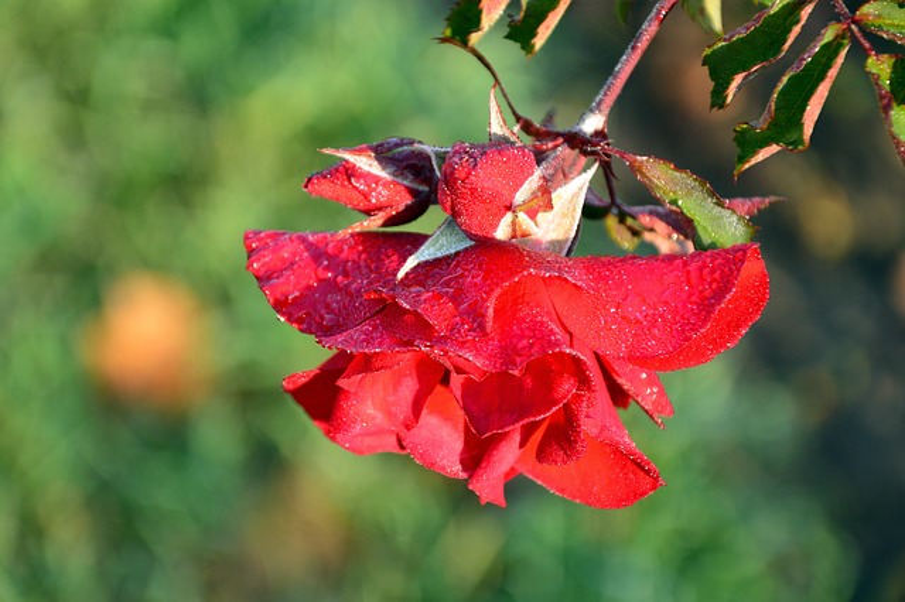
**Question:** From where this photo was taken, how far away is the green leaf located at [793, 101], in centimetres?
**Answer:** 29.7

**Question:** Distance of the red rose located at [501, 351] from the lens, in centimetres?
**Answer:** 27.2

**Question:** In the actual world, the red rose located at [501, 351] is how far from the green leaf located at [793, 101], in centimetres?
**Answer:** 6.7

